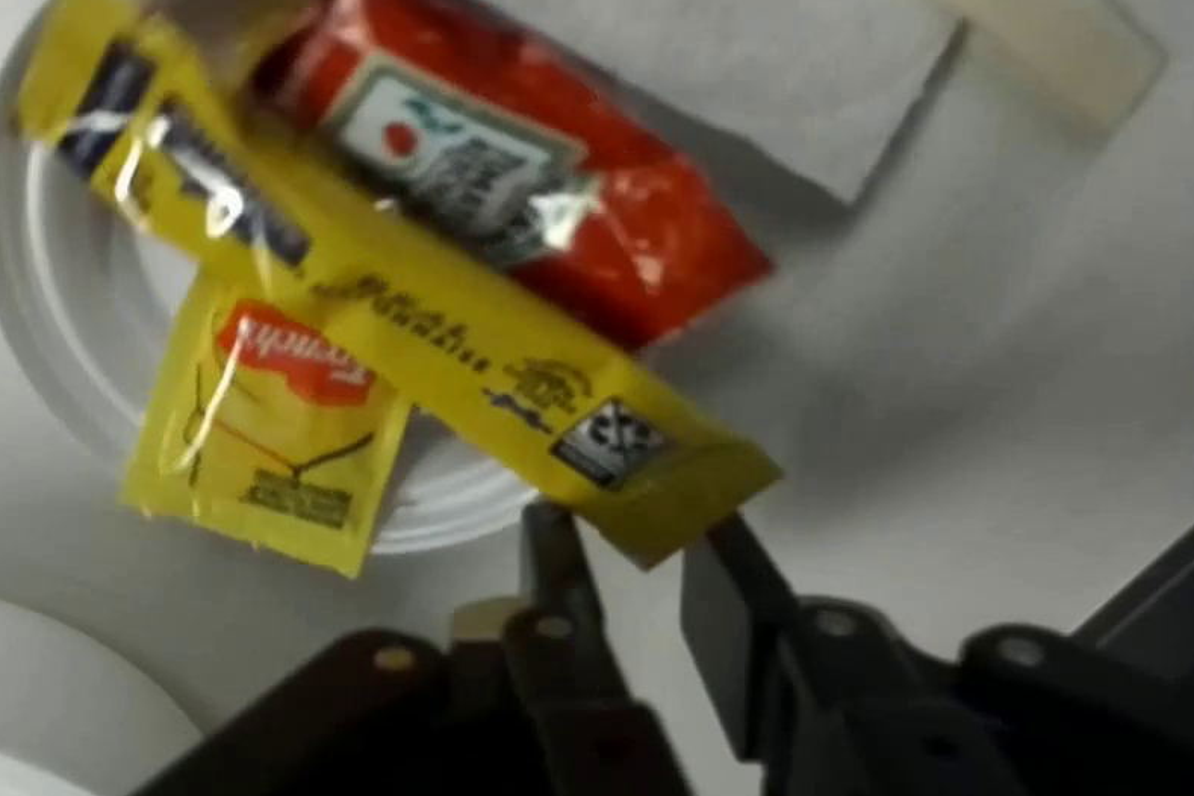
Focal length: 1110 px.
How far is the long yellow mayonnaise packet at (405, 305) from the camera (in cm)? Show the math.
Actual size ≈ 10.1 cm
Edges: (39, 40), (710, 526)
Apparent size = √((710 - 39)² + (526 - 40)²) = 829 px
Depth = focal length · actual size / apparent size = 1110 · 10.1 / 829 = 13.5 cm
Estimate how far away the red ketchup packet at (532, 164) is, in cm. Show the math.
Actual size ≈ 5.9 cm
Edges: (314, 21), (732, 295)
Apparent size = √((732 - 314)² + (295 - 21)²) = 500 px
Depth = focal length · actual size / apparent size = 1110 · 5.9 / 500 = 13.1 cm
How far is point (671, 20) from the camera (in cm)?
13.1
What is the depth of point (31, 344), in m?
0.18
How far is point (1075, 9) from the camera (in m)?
0.13
